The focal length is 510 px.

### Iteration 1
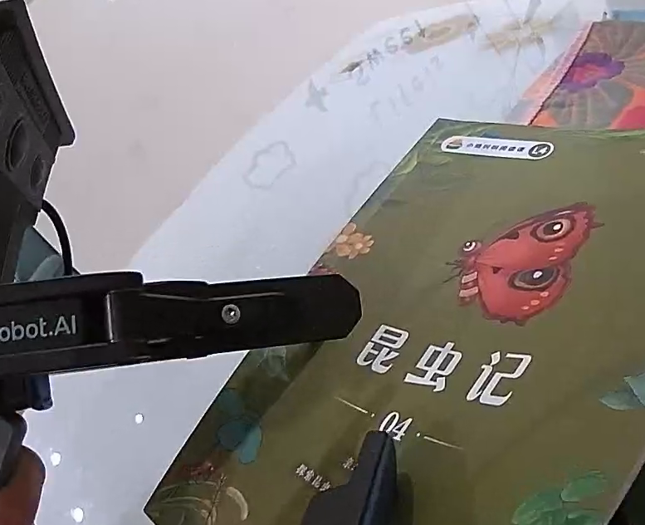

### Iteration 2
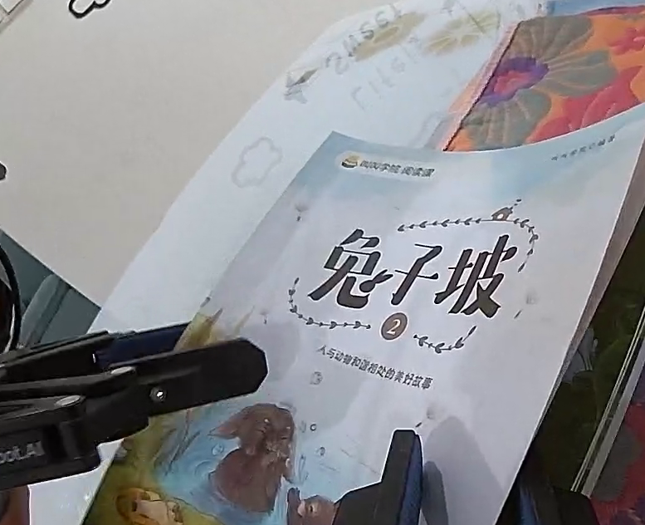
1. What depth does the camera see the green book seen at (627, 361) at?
around 12.1cm
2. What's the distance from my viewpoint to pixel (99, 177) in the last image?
around 124.3cm
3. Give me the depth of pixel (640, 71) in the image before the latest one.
around 22.9cm
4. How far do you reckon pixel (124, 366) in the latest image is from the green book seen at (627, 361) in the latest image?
around 14.9cm
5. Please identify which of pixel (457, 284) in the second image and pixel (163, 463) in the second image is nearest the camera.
pixel (457, 284) in the second image
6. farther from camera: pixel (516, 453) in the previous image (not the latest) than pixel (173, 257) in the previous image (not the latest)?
no
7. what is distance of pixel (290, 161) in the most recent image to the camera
around 42.0cm
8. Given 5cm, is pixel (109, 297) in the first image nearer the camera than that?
no
